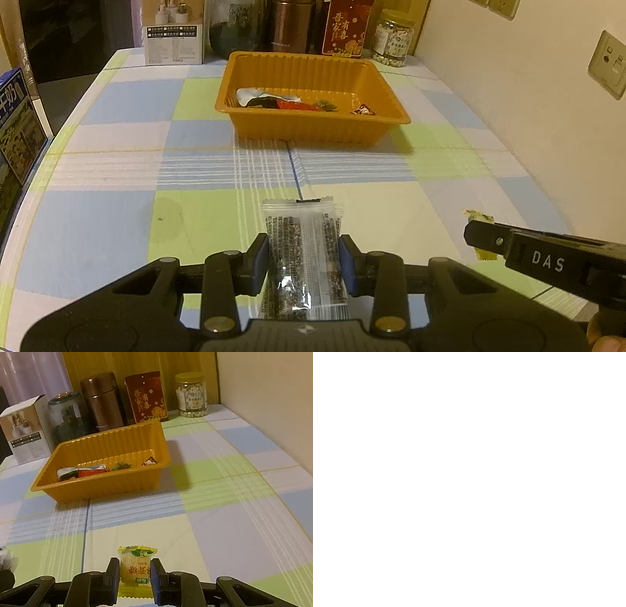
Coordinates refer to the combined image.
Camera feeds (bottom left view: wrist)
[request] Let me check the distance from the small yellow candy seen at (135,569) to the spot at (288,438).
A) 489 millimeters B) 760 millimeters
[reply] A
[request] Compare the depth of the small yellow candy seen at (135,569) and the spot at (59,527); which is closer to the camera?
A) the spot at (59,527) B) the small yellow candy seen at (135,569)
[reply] B
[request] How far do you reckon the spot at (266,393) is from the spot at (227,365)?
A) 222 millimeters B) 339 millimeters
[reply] A
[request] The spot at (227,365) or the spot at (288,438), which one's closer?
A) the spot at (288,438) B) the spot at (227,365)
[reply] A
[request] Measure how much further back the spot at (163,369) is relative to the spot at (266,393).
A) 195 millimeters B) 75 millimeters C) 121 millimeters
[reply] A
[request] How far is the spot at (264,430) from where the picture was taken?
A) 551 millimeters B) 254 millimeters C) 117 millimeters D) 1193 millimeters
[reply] A
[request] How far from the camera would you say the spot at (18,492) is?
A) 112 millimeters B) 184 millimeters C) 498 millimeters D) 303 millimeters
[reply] C
